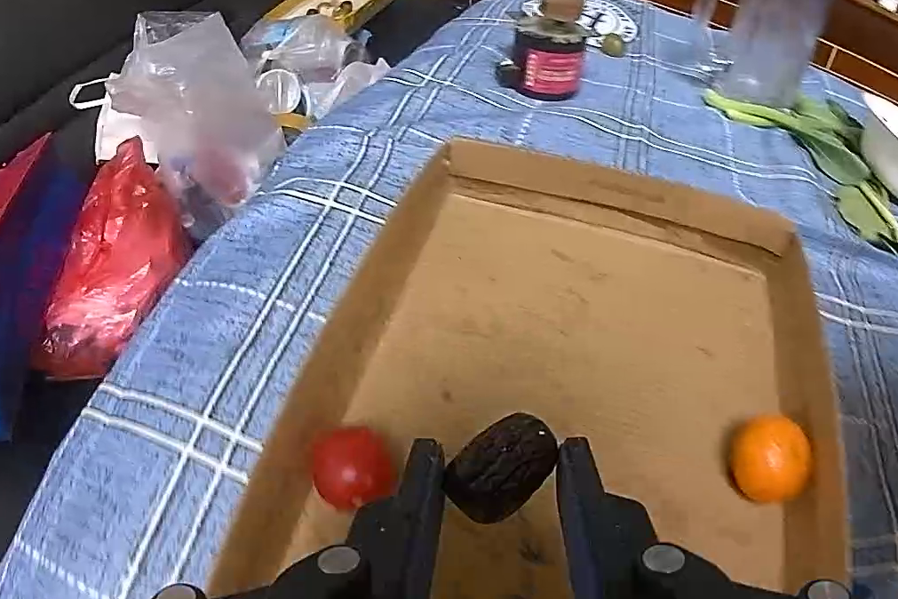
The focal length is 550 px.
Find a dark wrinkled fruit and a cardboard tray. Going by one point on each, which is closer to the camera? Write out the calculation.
Dark wrinkled fruit: at (511, 457), depth ≈ 11.5 cm
Cardboard tray: at (639, 312), depth ≈ 26.8 cm
Depths: 11.5 < 26.8
Answer: dark wrinkled fruit
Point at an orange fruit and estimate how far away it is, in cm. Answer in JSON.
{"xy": [772, 460], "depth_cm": 19.0}
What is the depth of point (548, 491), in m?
0.202
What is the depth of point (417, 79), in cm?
38.7
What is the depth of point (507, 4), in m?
0.529
